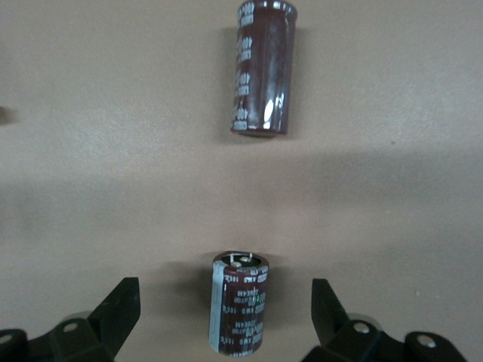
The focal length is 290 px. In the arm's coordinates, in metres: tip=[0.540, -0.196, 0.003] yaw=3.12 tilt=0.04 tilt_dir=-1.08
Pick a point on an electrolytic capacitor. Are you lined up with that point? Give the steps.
Electrolytic capacitor: pixel (239, 313)
Spot straight below the gripper: (225, 294)
Error right in the picture: about 0.009 m
Error up in the picture: about -0.001 m
Picture right, in the arm's axes = (cos(yaw), sin(yaw)) = (cos(3.12), sin(3.12)) = (-1.000, 0.022)
Picture up, in the arm's axes = (-sin(yaw), cos(yaw)) = (-0.022, -1.000)
Move = error right * picture right + error up * picture up = 0.009 * (-1.000, 0.022) + (-0.001) * (-0.022, -1.000) = (-0.009, 0.001) m
New position = tip + move = (0.540, -0.196) + (-0.009, 0.001) = (0.531, -0.195) m
Length of the move = sqrt((-0.009)^2 + 0.001^2) = 0.009 m
Lined up (within 0.02 m)? 0.009 < 0.02, so yes
